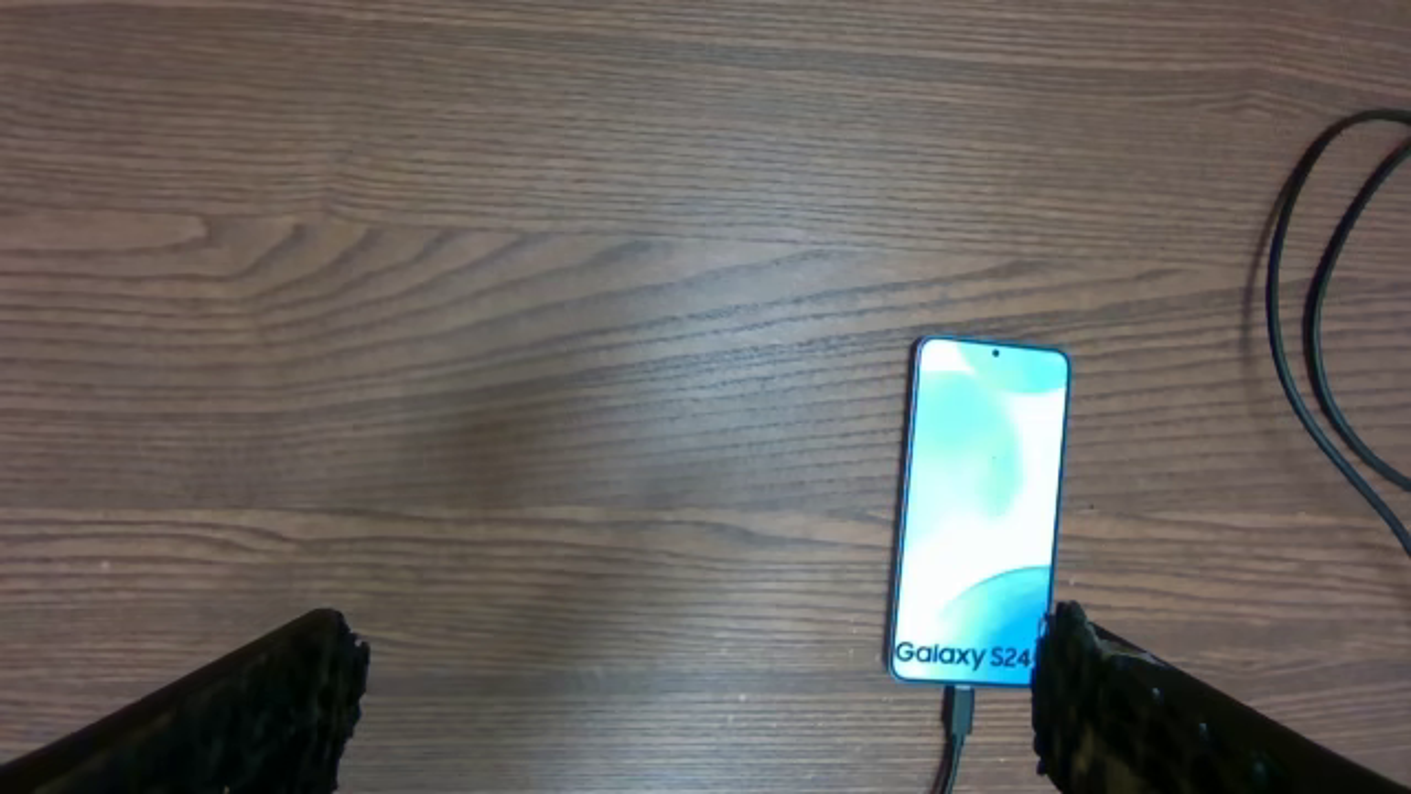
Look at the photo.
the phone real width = 2.9 in
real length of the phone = 6.2 in
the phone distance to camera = 13.0 in
